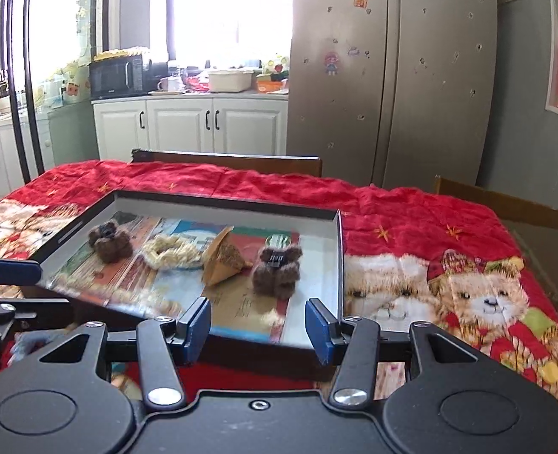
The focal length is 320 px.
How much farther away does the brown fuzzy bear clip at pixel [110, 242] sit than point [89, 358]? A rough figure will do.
Approx. 26 cm.
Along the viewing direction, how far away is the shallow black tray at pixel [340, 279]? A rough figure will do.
Approx. 28 cm.
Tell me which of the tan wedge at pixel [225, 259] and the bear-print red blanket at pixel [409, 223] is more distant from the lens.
The bear-print red blanket.
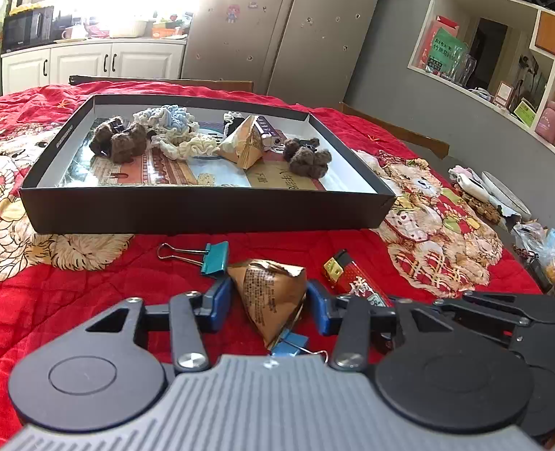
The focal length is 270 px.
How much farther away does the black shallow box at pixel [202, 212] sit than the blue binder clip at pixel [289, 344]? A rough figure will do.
Approx. 5 cm.
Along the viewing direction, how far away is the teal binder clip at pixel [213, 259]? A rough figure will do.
Approx. 17 cm.
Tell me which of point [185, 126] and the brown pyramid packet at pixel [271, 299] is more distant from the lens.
Point [185, 126].
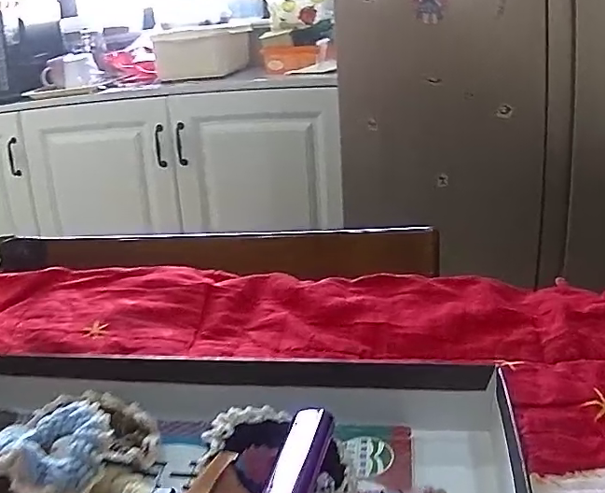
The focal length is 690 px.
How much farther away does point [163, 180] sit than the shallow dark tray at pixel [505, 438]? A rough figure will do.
Approx. 152 cm.
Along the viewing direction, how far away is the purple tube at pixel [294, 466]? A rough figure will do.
Approx. 29 cm.
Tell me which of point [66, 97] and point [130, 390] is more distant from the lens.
Point [66, 97].
